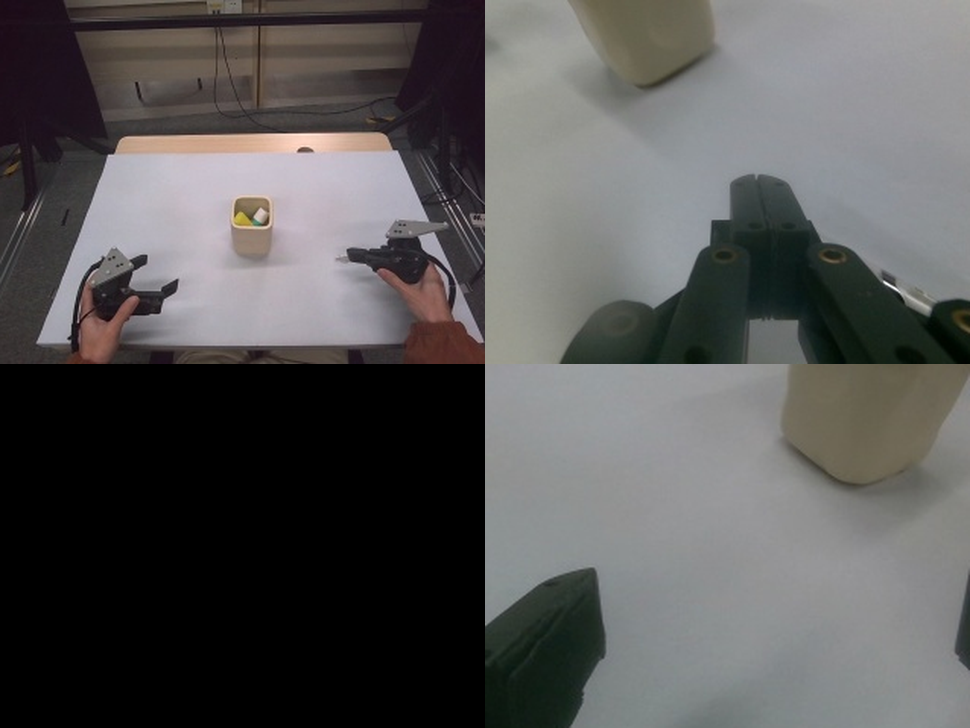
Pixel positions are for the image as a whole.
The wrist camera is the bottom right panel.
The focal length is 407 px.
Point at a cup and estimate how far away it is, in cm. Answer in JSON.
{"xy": [877, 400], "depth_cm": 20.1}
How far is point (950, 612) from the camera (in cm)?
19.1
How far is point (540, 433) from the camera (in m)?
0.254
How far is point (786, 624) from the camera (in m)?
0.177
